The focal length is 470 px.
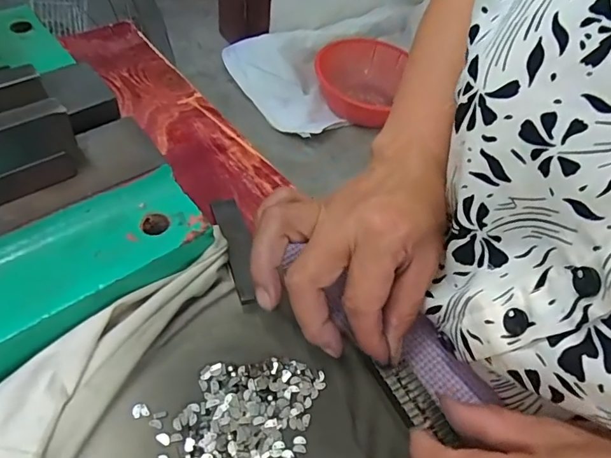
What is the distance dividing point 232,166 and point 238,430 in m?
0.198

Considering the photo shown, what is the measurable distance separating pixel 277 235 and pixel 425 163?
0.109m

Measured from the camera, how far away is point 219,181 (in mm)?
352

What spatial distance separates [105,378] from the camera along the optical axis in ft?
0.759

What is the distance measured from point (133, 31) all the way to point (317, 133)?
1003 millimetres

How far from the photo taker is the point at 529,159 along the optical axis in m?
0.206

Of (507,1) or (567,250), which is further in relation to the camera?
(507,1)

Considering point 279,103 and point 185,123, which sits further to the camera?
point 279,103

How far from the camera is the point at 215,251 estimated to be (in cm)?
26.9

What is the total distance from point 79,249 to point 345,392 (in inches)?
6.23

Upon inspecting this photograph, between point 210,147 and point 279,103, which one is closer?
point 210,147

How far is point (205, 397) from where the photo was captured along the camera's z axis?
24.5 cm

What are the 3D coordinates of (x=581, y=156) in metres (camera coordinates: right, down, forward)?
(0.108, -0.029, 0.186)

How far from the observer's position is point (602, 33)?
0.182 metres

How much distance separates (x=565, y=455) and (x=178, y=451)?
169 millimetres

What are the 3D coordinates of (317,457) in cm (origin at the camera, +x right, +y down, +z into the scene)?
(0.6, 11.4, 23.6)

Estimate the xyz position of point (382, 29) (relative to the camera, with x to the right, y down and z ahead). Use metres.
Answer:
(0.304, -0.791, 1.876)

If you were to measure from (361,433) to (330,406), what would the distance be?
2.1cm

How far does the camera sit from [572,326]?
0.195 meters

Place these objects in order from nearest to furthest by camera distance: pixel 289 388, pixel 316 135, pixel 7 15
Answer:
pixel 289 388
pixel 7 15
pixel 316 135

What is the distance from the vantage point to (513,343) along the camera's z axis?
0.715 feet

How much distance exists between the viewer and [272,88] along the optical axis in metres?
1.551

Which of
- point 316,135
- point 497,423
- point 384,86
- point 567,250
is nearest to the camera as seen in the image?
point 567,250
